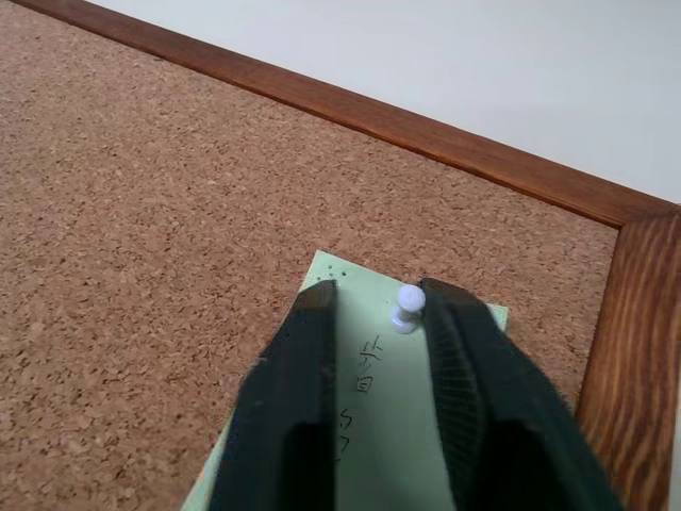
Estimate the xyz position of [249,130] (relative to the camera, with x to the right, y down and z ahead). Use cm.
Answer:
(-3.0, -4.4, 14.6)

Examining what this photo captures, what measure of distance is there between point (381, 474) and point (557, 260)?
0.074 m

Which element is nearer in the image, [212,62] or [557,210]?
[557,210]

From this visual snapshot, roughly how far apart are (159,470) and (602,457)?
0.287 ft

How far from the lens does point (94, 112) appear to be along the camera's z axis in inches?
5.95

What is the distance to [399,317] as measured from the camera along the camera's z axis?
0.098 metres

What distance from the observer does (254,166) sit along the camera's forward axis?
0.135 m

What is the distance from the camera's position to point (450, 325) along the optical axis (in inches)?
3.04

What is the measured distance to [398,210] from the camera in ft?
0.408

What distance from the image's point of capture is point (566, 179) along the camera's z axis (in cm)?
13.1

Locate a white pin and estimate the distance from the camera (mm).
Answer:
(407,307), 92 mm

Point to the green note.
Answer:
[389, 415]

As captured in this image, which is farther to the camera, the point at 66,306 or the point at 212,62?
the point at 212,62

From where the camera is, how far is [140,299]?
4.10 inches

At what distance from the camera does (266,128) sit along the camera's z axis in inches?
5.79

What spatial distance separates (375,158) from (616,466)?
0.102 meters

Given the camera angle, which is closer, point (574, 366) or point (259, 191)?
point (574, 366)

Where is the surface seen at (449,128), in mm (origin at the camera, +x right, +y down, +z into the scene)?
(40, -44, 145)
